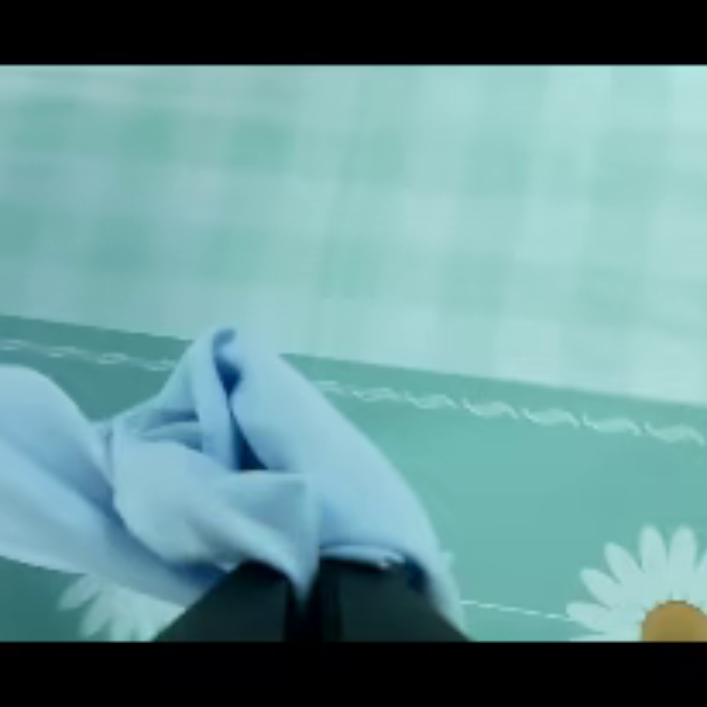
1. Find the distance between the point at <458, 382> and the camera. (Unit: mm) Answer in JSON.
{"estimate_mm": 497}
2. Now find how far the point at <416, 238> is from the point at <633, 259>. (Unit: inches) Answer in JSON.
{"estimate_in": 5.3}
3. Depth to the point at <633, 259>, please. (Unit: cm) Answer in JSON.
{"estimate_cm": 50.8}
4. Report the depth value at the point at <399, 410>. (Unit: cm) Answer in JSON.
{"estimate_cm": 49.5}
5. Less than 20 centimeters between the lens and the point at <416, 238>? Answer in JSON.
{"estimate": false}
